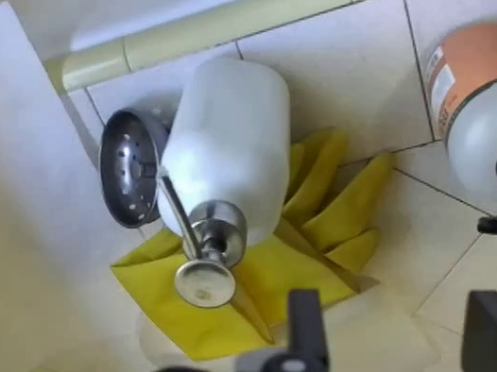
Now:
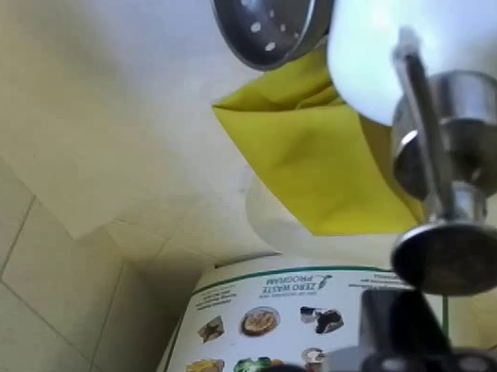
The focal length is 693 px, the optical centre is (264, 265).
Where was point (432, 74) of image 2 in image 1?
[200, 201]
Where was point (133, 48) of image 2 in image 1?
[52, 228]
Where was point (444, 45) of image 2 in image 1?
[208, 188]
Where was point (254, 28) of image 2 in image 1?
[131, 207]
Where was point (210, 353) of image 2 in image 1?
out of view
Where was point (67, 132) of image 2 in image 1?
[4, 293]
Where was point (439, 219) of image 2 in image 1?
[193, 260]
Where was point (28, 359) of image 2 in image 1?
out of view
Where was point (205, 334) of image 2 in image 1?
out of view
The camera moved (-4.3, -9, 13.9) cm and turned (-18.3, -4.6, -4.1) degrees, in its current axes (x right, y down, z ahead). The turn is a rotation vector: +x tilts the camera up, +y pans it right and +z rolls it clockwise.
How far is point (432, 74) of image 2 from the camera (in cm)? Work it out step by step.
In image 1: (200, 201)
Lens distortion: small
Corrected for the turn = (200, 201) rotated by (18.3, 4.6, 4.1) degrees = (267, -39)
Disparity in x = 267 - 432 = -165 px
Pixels from centre = 267 - 264 = 3 px
Depth = (focal length * move right - pixels from centre * move ahead) / disparity = (693 * (-4.3) - 3 * 13.9) / (-165) = (-2979.9 - 41.7) / (-165) = -3021.6 / (-165) = 18.3 cm
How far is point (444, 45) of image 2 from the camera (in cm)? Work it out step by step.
In image 1: (208, 188)
Lens distortion: small
Corrected for the turn = (208, 188) rotated by (18.3, 4.6, 4.1) degrees = (276, -54)
Disparity in x = 276 - 444 = -168 px
Pixels from centre = 276 - 264 = 12 px
Depth = (focal length * move right - pixels from centre * move ahead) / disparity = (693 * (-4.3) - 12 * 13.9) / (-168) = (-2979.9 - 166.8) / (-168) = -3146.7 / (-168) = 18.7 cm
